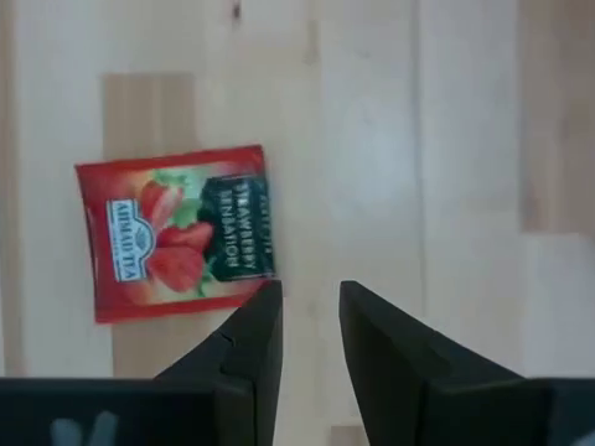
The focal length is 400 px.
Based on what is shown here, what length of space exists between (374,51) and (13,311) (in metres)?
0.186

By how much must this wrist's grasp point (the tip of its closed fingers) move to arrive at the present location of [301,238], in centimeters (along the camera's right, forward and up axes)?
(-0.2, 6.1, 1.3)

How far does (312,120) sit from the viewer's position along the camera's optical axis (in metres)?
0.171

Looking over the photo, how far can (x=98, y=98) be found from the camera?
160 mm

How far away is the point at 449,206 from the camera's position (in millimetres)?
178

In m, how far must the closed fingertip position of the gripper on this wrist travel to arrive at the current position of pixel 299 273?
0.062

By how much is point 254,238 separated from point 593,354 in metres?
0.161

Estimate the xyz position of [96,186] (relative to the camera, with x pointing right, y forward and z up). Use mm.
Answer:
(-81, 158, 15)

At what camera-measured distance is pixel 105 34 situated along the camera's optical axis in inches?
6.29

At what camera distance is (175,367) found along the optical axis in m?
0.062

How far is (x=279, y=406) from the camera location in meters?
0.171

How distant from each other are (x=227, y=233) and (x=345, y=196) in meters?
0.052

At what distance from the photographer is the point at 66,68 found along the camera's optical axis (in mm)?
158

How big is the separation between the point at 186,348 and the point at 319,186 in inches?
3.47

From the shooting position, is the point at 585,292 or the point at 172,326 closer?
the point at 172,326

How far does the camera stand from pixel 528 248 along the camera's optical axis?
7.20 inches

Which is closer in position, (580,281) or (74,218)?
(74,218)

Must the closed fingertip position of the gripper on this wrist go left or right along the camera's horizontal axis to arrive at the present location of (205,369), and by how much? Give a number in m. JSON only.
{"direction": "left", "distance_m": 0.018}

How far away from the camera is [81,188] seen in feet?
0.516

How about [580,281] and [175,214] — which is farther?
[580,281]

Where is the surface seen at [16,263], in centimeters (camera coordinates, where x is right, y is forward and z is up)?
(-11.5, 15.7, -1.7)

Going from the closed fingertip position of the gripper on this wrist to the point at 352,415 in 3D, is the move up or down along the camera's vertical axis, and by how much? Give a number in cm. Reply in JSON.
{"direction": "down", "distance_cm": 6.4}

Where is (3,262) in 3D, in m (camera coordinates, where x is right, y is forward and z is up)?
(-0.121, 0.157, -0.016)

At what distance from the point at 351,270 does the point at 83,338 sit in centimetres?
11.6

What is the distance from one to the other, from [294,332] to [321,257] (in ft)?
0.112
